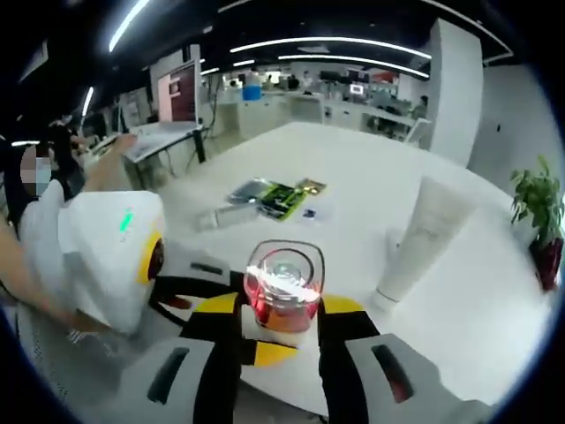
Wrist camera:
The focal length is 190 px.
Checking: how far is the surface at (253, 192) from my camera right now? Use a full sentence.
From the lens, the surface at (253, 192) is about 45.0 cm away.
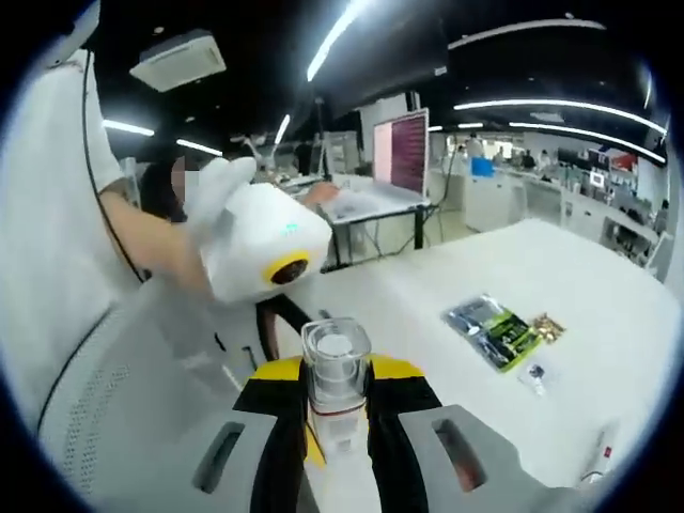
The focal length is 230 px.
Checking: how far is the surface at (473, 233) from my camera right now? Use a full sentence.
From the lens, the surface at (473, 233) is about 243.9 cm away.
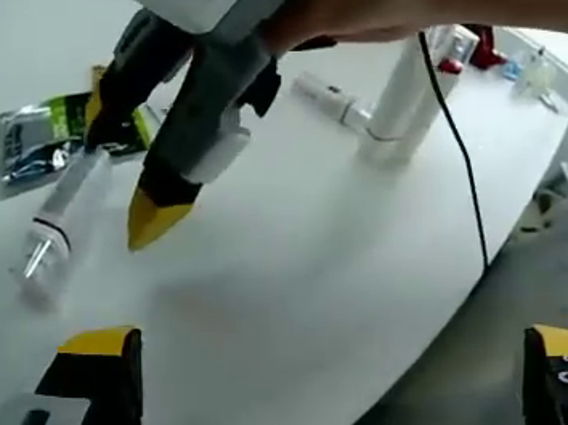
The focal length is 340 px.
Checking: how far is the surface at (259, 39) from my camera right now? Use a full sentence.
From the lens, the surface at (259, 39) is about 12.2 cm away.
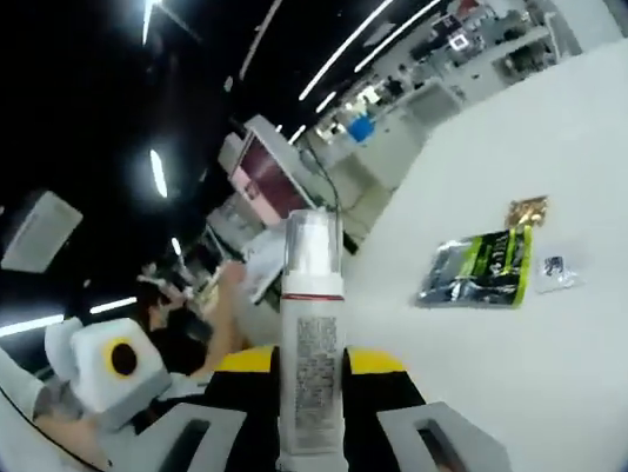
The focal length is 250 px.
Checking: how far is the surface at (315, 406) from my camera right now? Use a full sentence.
From the lens, the surface at (315, 406) is about 9.3 cm away.
